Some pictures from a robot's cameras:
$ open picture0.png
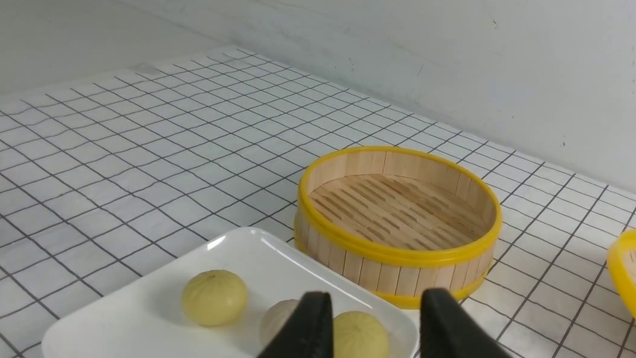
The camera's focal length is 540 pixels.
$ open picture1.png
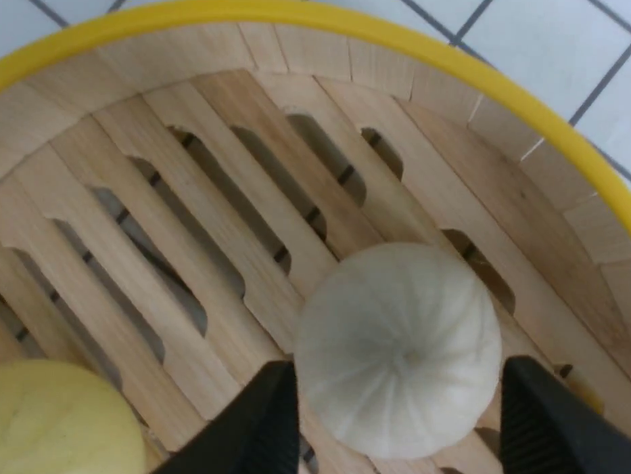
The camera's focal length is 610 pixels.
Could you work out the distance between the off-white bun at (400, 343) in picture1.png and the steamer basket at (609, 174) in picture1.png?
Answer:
2.7 inches
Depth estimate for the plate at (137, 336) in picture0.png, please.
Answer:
18.4 inches
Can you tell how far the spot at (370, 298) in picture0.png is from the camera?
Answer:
19.8 inches
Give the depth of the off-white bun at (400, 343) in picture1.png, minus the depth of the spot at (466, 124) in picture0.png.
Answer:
-31.2 inches
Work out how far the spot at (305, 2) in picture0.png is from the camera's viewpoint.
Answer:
41.8 inches
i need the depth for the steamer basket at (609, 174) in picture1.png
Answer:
5.8 inches
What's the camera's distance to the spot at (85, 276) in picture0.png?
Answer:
21.3 inches
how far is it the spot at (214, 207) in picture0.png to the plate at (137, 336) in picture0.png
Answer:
8.6 inches
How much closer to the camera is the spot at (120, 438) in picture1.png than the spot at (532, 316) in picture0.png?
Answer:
14.7 inches
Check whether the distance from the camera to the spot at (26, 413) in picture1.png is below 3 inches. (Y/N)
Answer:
N
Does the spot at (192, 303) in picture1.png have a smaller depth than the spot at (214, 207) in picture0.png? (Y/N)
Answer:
Y
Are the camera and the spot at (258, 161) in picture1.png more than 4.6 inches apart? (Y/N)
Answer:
Y
